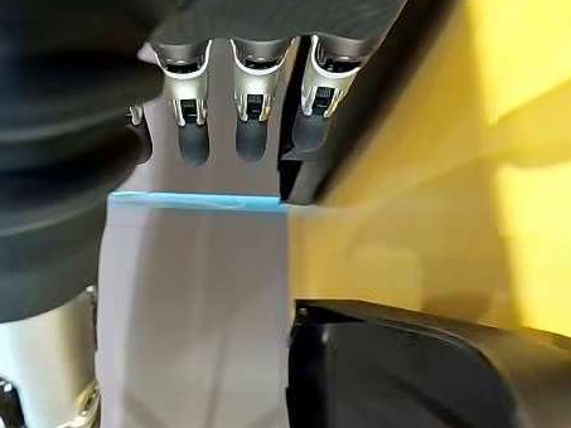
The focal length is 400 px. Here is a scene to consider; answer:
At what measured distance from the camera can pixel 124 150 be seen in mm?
63

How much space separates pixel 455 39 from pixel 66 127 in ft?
0.667

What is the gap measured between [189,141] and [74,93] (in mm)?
128

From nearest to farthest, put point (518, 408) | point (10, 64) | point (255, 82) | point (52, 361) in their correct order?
point (10, 64) < point (52, 361) < point (518, 408) < point (255, 82)

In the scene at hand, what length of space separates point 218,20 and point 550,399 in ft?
0.417

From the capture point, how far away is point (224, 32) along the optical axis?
0.082m

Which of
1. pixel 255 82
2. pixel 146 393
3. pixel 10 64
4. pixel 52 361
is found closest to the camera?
pixel 10 64

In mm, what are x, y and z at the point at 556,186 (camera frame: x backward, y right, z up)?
(-154, 94, 9)

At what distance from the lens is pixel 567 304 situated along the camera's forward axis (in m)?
0.153

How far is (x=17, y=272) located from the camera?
5.6 cm

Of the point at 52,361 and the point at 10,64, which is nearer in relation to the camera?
the point at 10,64

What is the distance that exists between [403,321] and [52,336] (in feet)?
0.498

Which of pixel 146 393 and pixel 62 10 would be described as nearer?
pixel 62 10

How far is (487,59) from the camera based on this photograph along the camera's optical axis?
0.607 ft

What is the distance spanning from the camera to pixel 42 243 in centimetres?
5.6

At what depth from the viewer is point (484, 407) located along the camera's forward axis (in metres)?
0.165

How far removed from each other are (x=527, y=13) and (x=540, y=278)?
3.90 inches

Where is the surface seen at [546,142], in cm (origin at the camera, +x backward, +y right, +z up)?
(-15.8, 9.3, 2.5)

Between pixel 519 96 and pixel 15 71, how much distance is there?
0.175 metres

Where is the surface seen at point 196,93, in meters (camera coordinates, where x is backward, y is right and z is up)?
(-0.152, -0.034, 0.046)

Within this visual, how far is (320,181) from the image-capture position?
0.413 meters

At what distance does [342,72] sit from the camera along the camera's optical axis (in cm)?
13.3

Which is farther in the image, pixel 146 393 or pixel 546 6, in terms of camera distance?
pixel 146 393
